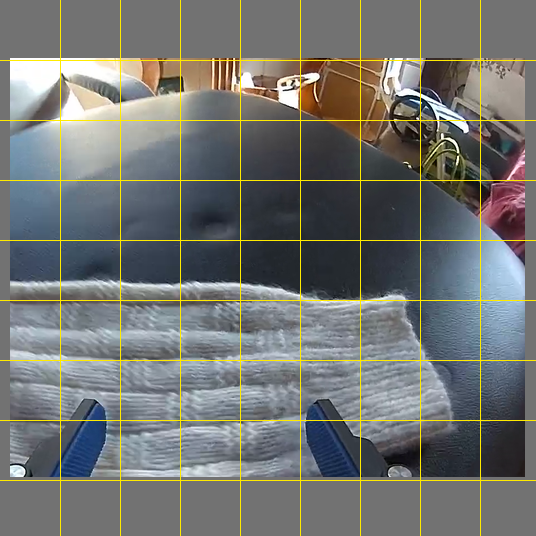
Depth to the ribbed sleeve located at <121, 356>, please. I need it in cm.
13.7
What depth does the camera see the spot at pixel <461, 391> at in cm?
15.8
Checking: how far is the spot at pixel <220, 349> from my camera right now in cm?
14.8
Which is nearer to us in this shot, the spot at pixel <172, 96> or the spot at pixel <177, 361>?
spot at pixel <177, 361>
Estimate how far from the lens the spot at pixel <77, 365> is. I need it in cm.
12.9
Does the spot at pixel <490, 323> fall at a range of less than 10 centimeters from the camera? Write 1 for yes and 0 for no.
0
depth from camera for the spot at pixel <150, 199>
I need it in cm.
23.1
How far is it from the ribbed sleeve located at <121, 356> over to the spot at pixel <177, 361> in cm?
2.6
